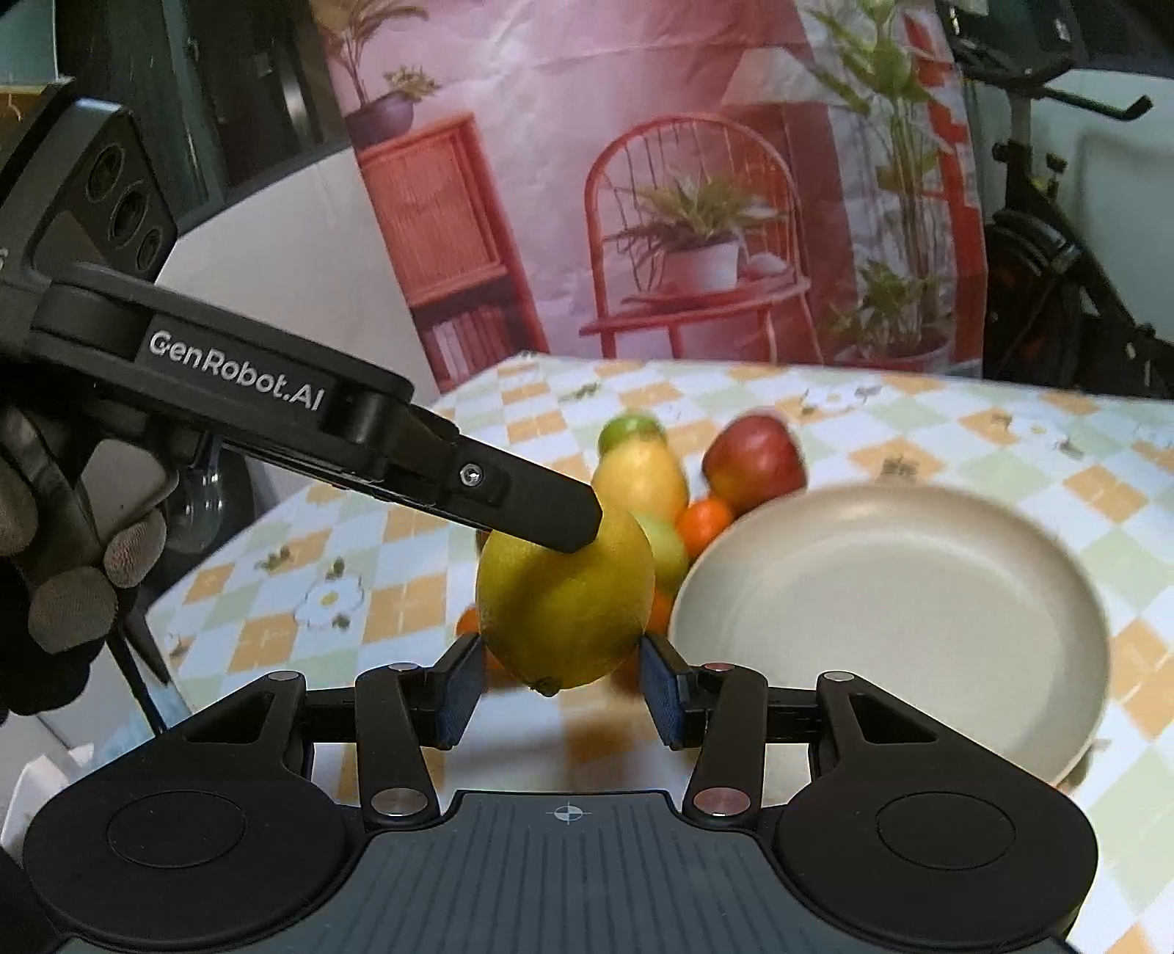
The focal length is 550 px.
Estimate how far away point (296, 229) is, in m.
1.016
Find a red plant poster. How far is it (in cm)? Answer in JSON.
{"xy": [748, 180], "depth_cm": 80.0}
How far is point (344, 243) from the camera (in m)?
1.046
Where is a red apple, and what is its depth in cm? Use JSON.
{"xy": [752, 461], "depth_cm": 26.8}
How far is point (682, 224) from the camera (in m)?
0.838
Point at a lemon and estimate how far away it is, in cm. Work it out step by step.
Pixel: (560, 617)
Opposite edges: (480, 627), (654, 572)
Apparent size = sqrt((654 - 480)^2 + (627 - 572)^2) = 182 px
Real size: about 4.5 cm
Depth = focal length * real size / apparent size = 550 * 4.5 / 182 = 13.6 cm
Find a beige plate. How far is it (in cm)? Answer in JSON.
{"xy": [935, 594], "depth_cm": 21.1}
